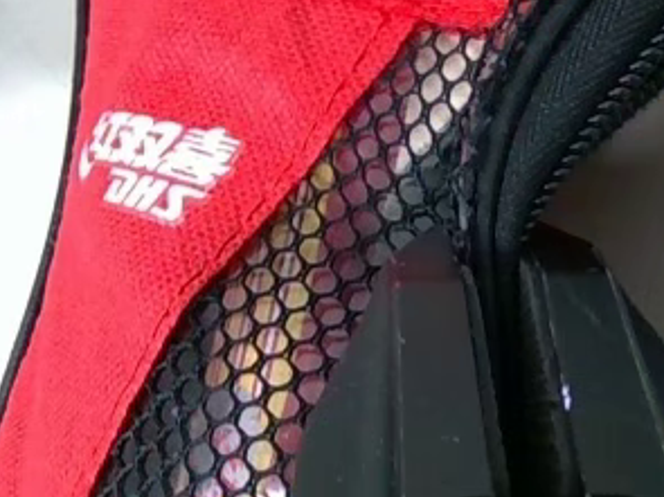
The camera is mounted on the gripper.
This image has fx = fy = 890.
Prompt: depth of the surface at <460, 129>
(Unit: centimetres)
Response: 9 centimetres

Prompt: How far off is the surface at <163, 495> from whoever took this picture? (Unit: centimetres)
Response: 11 centimetres

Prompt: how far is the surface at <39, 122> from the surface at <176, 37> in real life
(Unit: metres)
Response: 0.12 metres

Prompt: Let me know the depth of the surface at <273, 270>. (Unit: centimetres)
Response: 11 centimetres

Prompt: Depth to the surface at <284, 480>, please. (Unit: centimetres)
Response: 9 centimetres

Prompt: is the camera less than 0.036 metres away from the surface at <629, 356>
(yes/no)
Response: No

